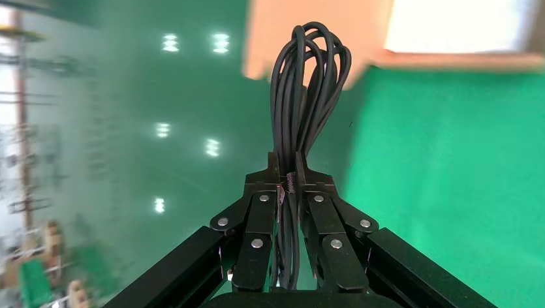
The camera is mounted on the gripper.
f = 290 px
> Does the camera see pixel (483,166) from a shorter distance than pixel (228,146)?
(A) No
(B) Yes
B
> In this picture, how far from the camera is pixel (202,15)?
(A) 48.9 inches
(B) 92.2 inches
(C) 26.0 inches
C
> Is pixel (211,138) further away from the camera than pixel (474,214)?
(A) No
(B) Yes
B
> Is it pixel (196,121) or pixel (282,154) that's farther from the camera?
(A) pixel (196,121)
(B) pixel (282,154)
A
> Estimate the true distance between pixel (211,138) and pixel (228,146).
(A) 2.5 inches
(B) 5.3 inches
A
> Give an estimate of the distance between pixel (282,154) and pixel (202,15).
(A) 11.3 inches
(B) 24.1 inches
B
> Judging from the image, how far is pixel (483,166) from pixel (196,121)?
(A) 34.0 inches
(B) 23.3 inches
B
